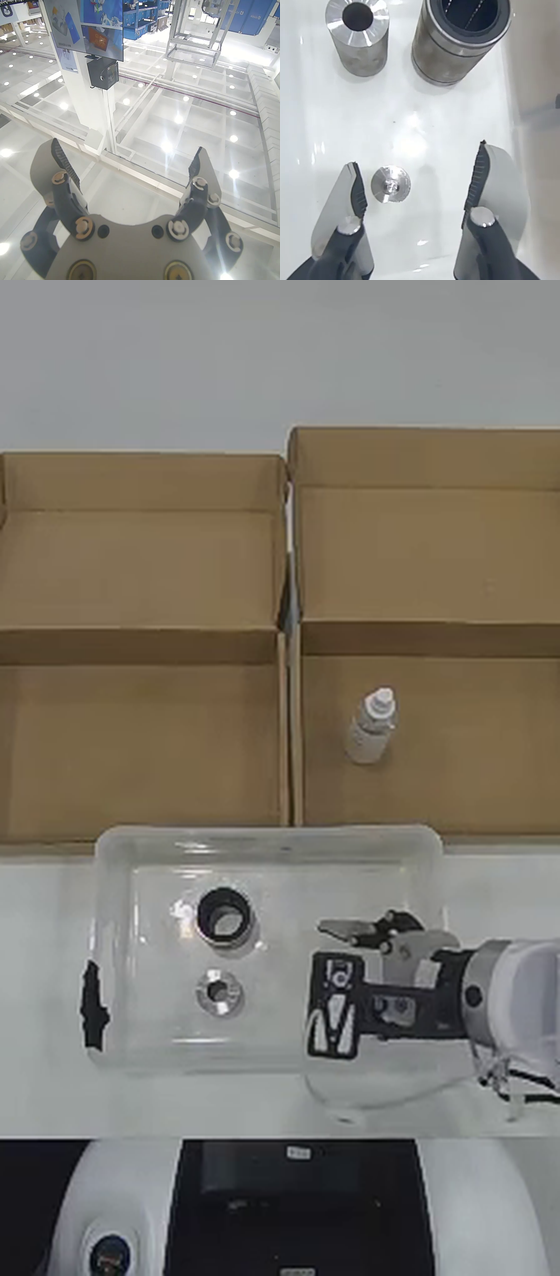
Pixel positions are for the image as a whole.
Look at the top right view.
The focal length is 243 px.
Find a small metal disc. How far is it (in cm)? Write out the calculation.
Pixel: (390, 184)
Endpoints: (371, 185), (410, 182)
Span in the image = sqrt((410 - 371)**2 + (185 - 182)**2) = 39 px
Real span ~ 3.1 cm
Depth = focal length * real span / span in the image = 243 * 3.1 / 39 = 19.3 cm
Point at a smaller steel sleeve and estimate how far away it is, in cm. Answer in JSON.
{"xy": [358, 30], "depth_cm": 15.0}
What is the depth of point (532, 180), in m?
0.198
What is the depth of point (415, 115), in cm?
19.9
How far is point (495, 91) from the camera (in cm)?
20.9
